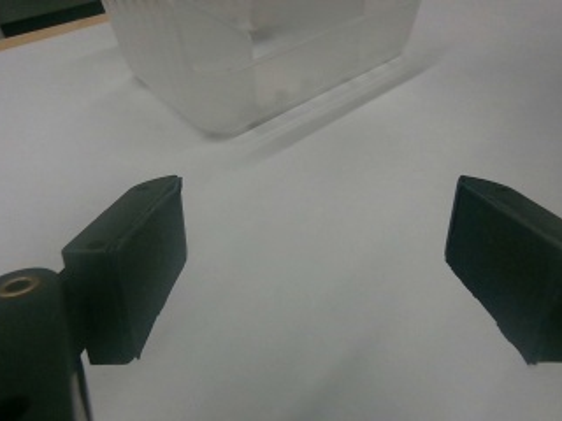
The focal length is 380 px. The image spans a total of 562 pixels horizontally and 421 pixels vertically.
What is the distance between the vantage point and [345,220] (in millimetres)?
210

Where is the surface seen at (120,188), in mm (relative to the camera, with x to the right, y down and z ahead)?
(-93, -13, 225)

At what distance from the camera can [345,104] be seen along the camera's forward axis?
11.36 inches

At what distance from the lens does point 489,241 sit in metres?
0.085

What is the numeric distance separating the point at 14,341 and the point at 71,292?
0.016m

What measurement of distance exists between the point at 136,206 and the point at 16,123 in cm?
24.4

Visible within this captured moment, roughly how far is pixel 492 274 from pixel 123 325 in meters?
0.080

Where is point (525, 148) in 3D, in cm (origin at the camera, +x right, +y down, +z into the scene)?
(16.9, -4.3, 25.6)

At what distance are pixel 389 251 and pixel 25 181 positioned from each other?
0.214 m

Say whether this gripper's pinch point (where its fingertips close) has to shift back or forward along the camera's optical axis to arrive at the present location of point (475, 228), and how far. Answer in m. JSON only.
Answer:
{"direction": "back", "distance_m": 0.019}

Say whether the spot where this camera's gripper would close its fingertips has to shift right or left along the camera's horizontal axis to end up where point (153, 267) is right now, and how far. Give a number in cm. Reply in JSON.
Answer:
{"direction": "left", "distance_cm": 3.7}

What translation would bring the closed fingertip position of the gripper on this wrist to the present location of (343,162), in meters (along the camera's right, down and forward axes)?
(0.032, -0.026, 0.136)

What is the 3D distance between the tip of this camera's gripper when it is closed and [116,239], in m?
0.053

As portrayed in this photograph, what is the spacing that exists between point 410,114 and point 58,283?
0.265m

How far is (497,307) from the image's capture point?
84mm

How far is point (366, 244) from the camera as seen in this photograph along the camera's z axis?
198 mm

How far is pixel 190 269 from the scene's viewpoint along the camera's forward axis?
187 mm

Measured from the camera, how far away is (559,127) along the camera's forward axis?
0.897 feet

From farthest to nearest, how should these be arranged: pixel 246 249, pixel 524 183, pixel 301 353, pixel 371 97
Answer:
pixel 371 97
pixel 524 183
pixel 246 249
pixel 301 353

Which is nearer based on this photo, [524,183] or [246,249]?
[246,249]

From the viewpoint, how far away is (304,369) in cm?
15.4

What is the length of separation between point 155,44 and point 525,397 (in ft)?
0.864

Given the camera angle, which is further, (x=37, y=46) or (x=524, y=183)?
(x=37, y=46)

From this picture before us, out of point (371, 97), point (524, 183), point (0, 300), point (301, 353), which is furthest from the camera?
point (371, 97)

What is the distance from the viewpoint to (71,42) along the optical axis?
0.355 meters

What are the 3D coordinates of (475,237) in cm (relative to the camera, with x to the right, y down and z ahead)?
(4.6, 0.7, 8.9)

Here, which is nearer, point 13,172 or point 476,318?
point 476,318
